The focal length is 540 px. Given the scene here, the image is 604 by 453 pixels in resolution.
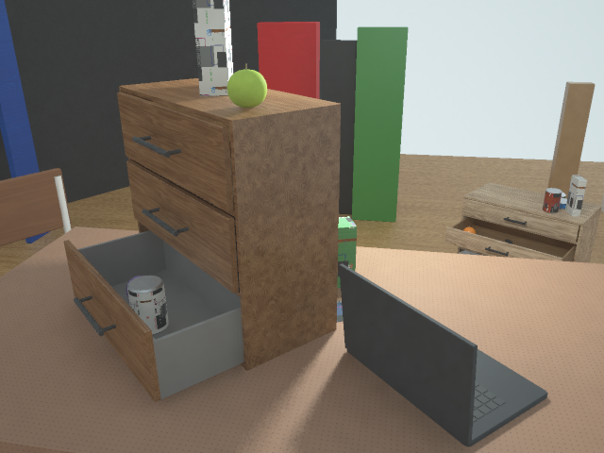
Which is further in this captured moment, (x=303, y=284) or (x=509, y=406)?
(x=303, y=284)

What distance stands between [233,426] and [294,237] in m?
0.352

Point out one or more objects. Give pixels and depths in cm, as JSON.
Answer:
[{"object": "can", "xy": [149, 301], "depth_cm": 111.1}, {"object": "laptop", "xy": [431, 362], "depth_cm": 87.2}]

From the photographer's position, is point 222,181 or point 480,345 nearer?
point 222,181

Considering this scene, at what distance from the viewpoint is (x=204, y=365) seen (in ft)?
3.291

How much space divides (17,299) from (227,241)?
2.247 ft

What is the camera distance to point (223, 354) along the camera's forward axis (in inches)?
40.28

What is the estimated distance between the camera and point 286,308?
1.067m

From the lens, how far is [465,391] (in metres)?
0.822

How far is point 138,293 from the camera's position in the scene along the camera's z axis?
110.1 centimetres

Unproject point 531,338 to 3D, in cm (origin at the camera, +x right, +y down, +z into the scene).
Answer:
(48.9, 23.8, 114.5)

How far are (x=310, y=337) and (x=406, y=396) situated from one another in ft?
0.818

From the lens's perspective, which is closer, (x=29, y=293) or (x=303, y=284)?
(x=303, y=284)

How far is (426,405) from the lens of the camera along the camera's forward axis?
0.924 m

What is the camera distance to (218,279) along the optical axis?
1.027 metres

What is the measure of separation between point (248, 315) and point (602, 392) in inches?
26.21

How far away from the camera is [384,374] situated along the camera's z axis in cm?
100.8

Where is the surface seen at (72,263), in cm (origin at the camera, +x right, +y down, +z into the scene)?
(-52.6, 8.5, 123.2)
